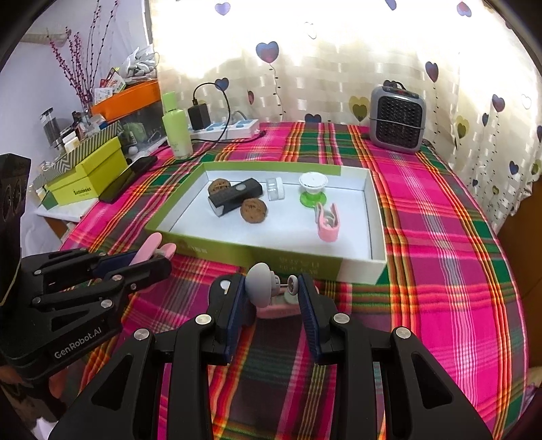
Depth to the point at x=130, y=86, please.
The point at x=130, y=86 sits about 39.3 cm away.
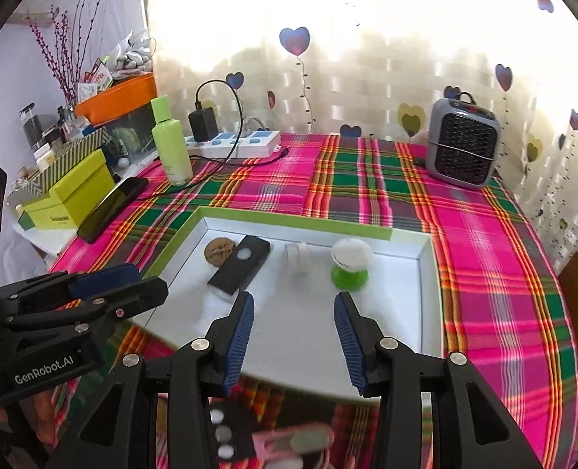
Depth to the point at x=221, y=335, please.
The point at x=221, y=335 sits about 8.2 cm away.
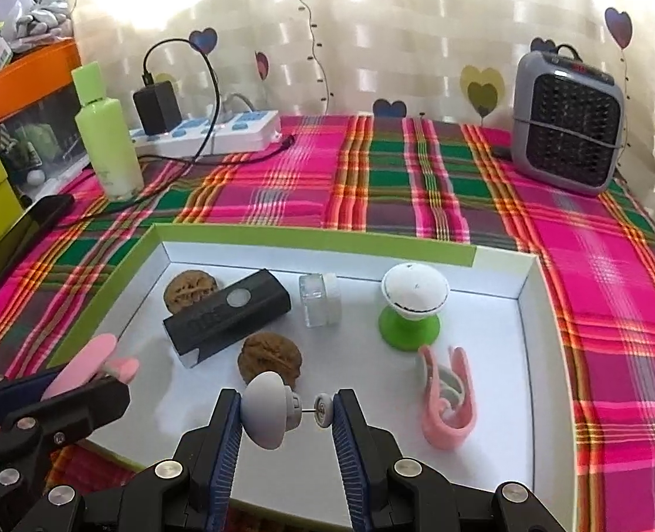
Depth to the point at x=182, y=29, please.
The point at x=182, y=29 sits about 43.1 cm away.
